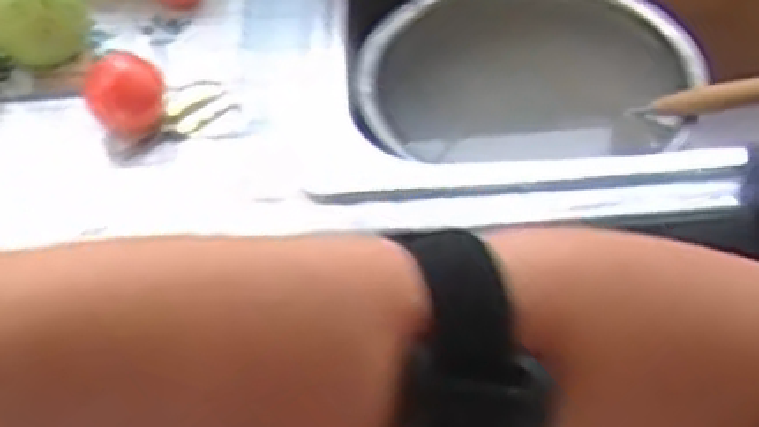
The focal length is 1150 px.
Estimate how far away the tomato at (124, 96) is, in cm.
96.4
